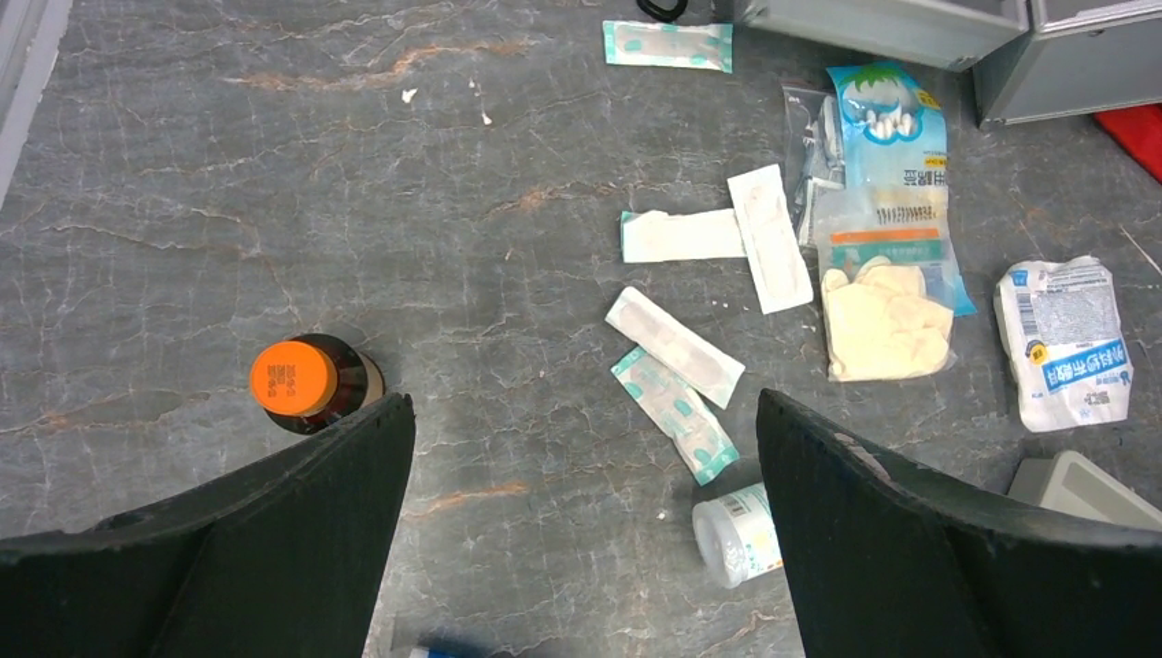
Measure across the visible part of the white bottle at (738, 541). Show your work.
Real size ≈ 4.2 cm
Edge pixels: (724, 496), (751, 578)
Apparent size = sqrt((751 - 724)^2 + (578 - 496)^2) = 86 px
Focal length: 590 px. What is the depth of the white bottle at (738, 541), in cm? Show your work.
Depth = focal length * real size / apparent size = 590 * 4.2 / 86 = 28.8 cm
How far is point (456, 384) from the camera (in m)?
0.331
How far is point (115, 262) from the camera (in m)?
0.308
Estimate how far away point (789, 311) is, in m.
0.376
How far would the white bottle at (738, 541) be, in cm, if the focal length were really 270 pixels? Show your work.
Depth = focal length * real size / apparent size = 270 * 4.2 / 86 = 13.2 cm
